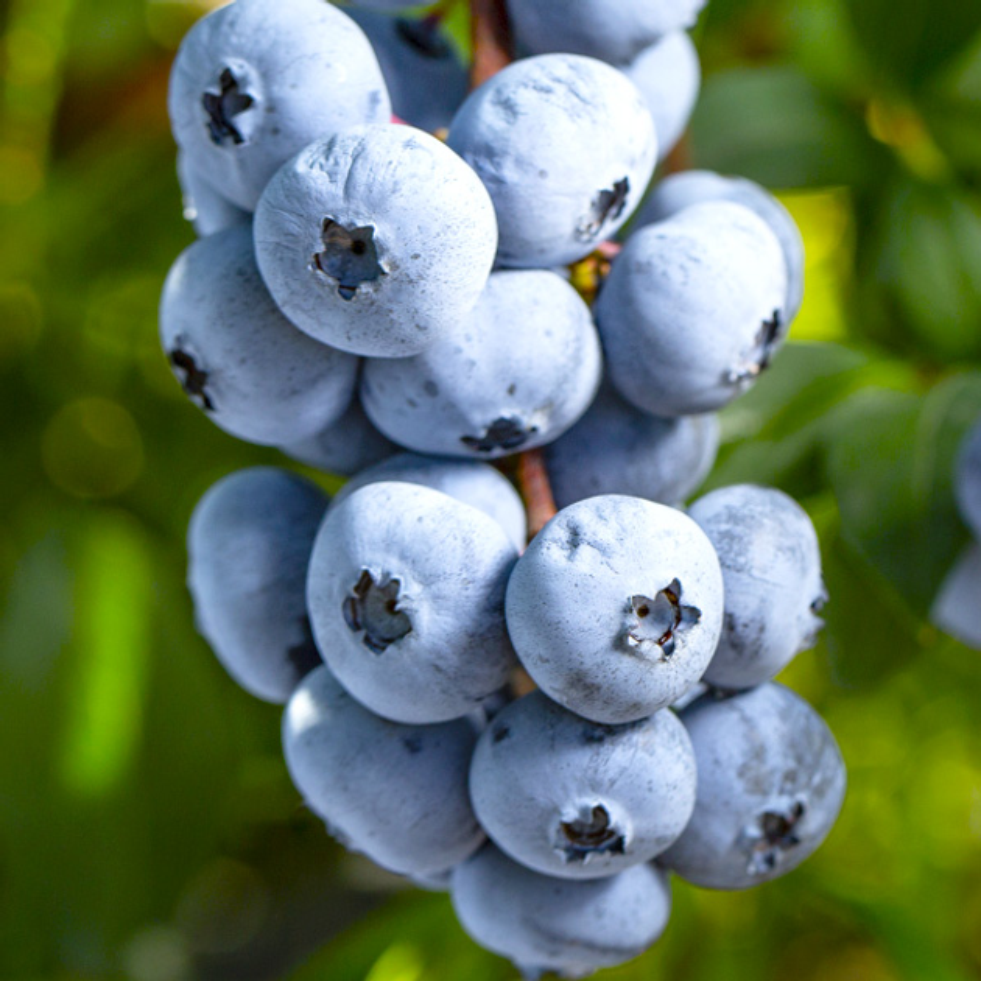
(1) Which sits further from the lens, the blueberry at x=413, y=601 or the spot at pixel x=738, y=467?
Solution: The spot at pixel x=738, y=467
(2) Need depth of the smooth round fruit at x=377, y=240 from the camera. No need to be exact.
Solution: Approx. 10 centimetres
(3) Estimate the distance from the camera to the berry cluster stem at x=536, y=491. No need to be exact.
Solution: Approx. 12 centimetres
(4) How far away from the viewer does the spot at pixel x=288, y=190 sit? No need to be exact.
Solution: Approx. 10 centimetres
